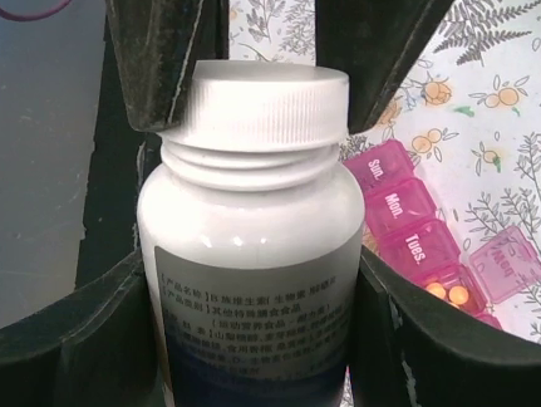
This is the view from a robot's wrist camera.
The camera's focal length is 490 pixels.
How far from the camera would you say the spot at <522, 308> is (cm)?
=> 26.9 cm.
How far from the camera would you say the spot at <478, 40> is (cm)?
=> 33.1 cm.
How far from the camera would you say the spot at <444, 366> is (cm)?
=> 6.7 cm.
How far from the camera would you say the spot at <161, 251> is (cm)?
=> 9.8 cm.
